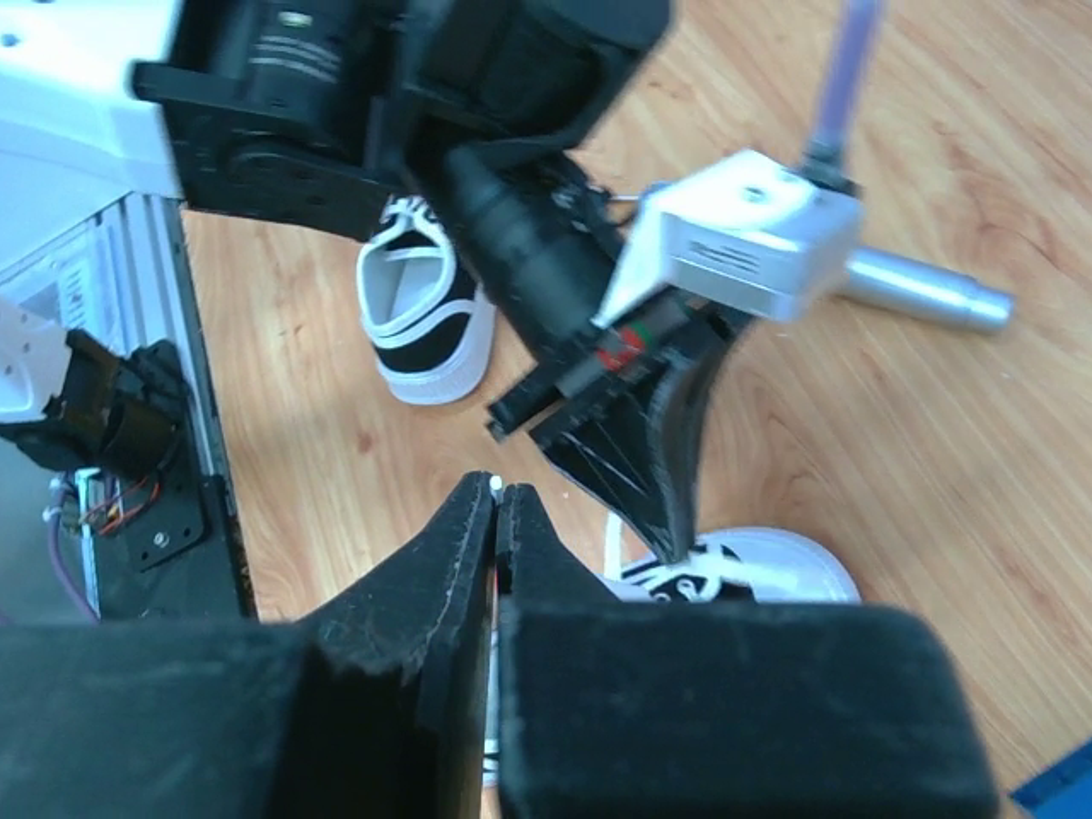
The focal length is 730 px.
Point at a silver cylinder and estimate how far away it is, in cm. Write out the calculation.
Position in the image: (905, 285)
Endpoints: (921, 319), (936, 267)
Span in the image = sqrt((936 - 921)**2 + (319 - 267)**2) = 54 px
Real span ~ 3.1 cm
Depth = focal length * real span / span in the image = 730 * 3.1 / 54 = 41.9 cm
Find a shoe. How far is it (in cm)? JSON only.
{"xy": [427, 311], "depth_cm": 47.5}
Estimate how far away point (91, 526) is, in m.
0.586
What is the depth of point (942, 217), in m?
0.469
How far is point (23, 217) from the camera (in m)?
0.731
